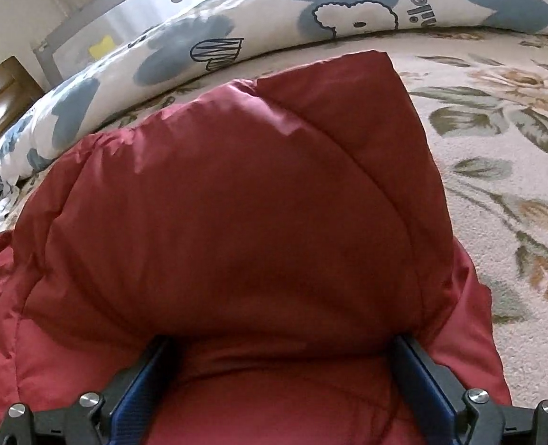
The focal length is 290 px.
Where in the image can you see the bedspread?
(537, 217)

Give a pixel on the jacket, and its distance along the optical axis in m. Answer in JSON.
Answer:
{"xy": [229, 217], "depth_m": 0.095}

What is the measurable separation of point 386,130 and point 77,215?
4.96 inches

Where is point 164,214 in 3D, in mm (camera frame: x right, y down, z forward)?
(-38, -3, 97)

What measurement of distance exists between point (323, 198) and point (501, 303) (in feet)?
0.420

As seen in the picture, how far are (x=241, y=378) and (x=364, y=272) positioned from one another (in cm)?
6.1

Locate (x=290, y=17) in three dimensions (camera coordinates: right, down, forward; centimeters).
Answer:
(2.6, -38.4, 44.6)

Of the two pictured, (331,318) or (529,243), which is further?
(529,243)

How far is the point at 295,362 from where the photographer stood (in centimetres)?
10.4

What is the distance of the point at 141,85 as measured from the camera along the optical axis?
0.528 metres

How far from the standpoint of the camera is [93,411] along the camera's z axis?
57 mm

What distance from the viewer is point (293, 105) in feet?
0.320

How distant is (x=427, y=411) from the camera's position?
0.069m

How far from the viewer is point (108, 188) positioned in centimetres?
10.2

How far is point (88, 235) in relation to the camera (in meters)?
0.103

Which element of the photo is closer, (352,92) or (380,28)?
(352,92)

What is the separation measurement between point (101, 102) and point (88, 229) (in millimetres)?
624

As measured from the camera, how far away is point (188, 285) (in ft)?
0.319

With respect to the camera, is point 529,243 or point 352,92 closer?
point 352,92
